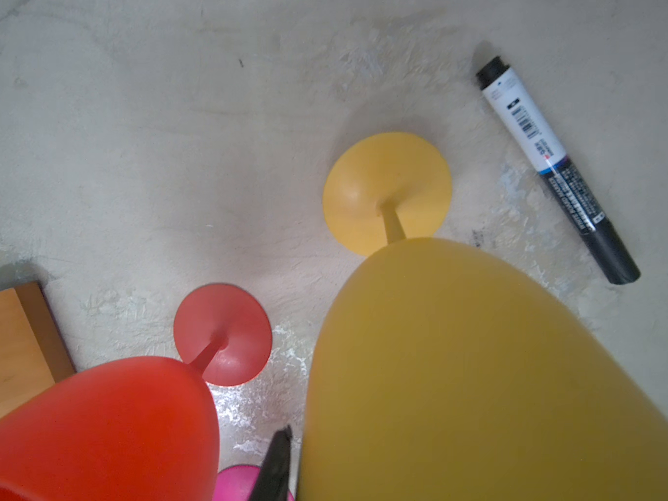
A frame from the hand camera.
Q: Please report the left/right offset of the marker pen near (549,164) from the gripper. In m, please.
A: Roughly 0.141m right.
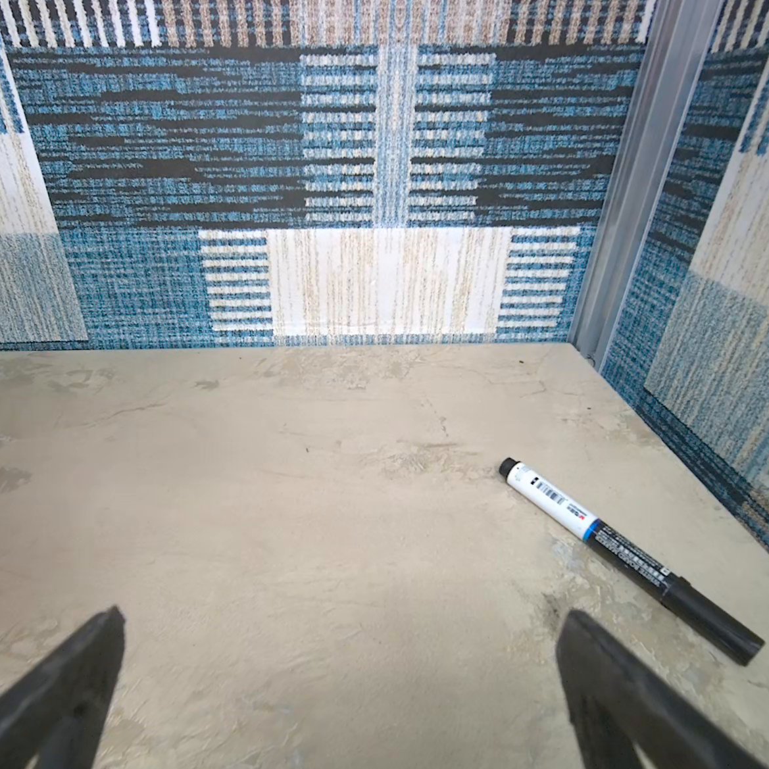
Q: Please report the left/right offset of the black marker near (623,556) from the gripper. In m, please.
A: Roughly 0.160m right.
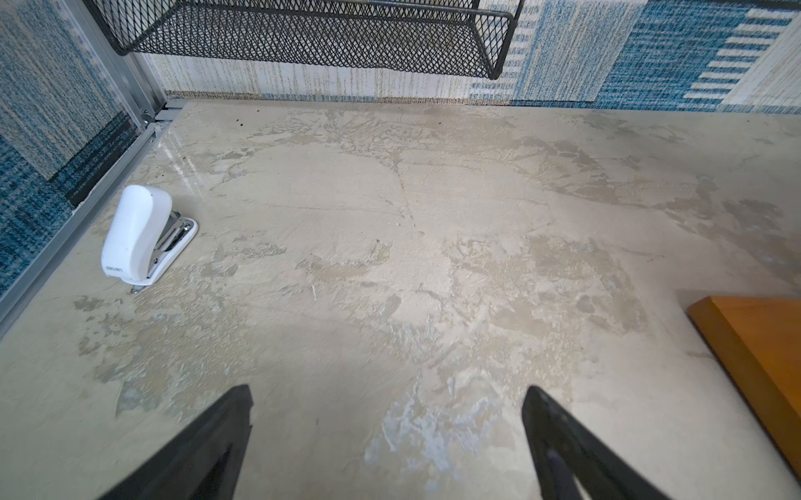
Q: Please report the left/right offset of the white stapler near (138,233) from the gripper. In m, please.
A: Roughly 0.156m left.
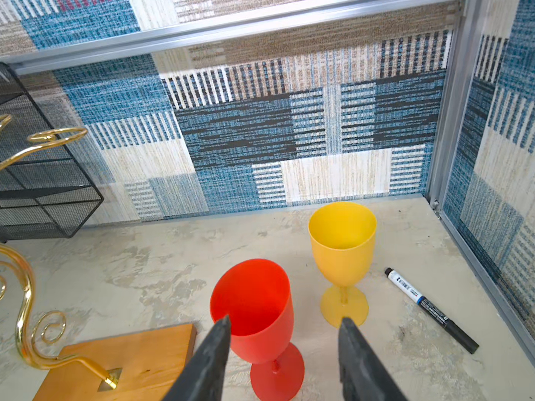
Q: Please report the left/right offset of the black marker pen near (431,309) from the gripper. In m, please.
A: Roughly 0.217m right.
